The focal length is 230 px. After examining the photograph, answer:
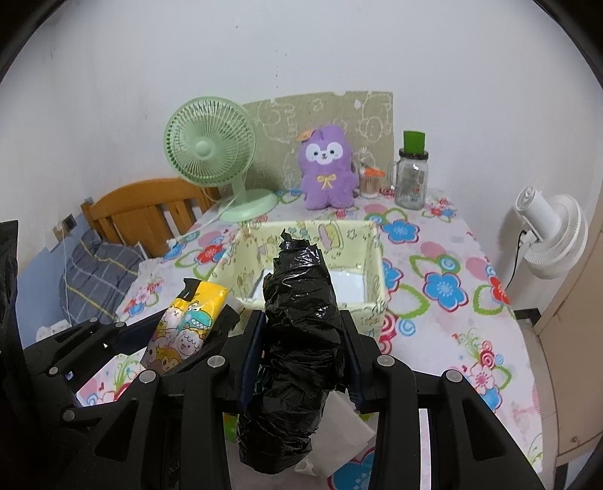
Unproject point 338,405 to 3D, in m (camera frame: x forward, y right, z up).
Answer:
(0.183, 0.036, -0.138)

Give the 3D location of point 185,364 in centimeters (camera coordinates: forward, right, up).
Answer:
(9.6, -5.6, -5.2)

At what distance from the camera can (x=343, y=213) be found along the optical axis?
525 millimetres

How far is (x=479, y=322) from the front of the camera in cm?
24.9

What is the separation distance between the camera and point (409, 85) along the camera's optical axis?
1.383 ft

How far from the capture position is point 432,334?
0.257 m

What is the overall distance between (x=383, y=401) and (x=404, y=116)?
2.107ft

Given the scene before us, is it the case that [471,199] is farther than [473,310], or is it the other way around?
[471,199]

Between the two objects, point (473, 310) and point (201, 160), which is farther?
point (201, 160)

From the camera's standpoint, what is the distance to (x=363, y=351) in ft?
0.272

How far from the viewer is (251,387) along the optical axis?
0.076 m

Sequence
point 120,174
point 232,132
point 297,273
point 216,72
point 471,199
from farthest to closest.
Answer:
1. point 120,174
2. point 471,199
3. point 216,72
4. point 232,132
5. point 297,273

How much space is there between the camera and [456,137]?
0.470m

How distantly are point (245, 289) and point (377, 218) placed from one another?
0.328m

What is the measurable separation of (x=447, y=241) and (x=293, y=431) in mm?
450

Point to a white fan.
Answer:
[554,234]

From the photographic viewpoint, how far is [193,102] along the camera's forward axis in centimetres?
35.6

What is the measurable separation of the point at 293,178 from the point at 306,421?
2.163ft
